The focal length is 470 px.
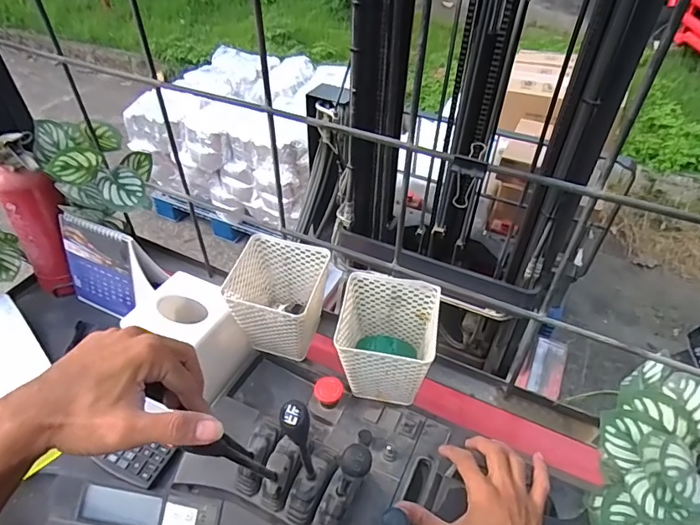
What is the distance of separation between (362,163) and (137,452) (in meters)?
1.227

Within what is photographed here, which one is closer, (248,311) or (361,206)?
(248,311)

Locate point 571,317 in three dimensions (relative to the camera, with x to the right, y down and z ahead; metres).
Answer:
(1.232, 0.305, 2.644)

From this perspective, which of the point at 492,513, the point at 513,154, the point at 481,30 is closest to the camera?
the point at 492,513

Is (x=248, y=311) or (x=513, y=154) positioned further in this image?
(x=513, y=154)

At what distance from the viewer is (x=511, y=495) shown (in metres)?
0.495

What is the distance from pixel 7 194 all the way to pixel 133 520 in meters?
0.524

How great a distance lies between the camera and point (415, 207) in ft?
6.888

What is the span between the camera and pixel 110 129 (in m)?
0.715

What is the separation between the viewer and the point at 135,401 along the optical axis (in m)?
0.340

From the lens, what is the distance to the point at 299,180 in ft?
8.576

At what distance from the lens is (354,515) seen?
552 millimetres

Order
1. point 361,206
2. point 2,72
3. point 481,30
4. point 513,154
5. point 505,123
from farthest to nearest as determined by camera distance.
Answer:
point 505,123
point 513,154
point 361,206
point 481,30
point 2,72

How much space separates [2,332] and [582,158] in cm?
140.0

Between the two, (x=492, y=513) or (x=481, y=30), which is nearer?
(x=492, y=513)

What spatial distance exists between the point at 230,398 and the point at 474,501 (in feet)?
1.123

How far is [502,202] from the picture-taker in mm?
2010

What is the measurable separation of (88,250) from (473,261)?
158.8 cm

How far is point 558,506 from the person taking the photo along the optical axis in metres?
0.529

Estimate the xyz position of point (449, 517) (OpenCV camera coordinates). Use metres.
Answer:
(0.109, 0.278, 0.519)

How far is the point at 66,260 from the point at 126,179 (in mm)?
222

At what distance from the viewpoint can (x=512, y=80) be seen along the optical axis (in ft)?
7.267

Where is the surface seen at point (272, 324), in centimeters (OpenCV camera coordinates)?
(-10.2, 8.2, 62.2)
